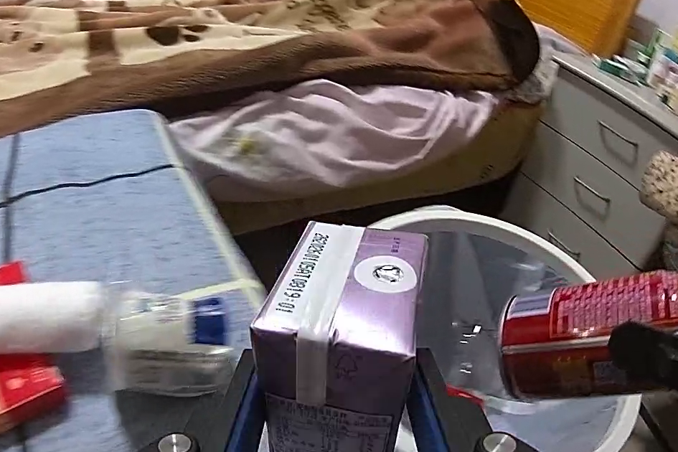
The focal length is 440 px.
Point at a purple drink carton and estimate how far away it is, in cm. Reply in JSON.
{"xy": [338, 354], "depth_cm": 9.5}
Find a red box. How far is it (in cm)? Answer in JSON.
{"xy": [15, 389], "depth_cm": 17.5}
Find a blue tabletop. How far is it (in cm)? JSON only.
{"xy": [79, 203], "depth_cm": 31.2}
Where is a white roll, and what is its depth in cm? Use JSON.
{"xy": [22, 318], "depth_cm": 18.7}
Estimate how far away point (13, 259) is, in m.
0.26
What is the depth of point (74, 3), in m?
1.03
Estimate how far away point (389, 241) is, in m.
0.12
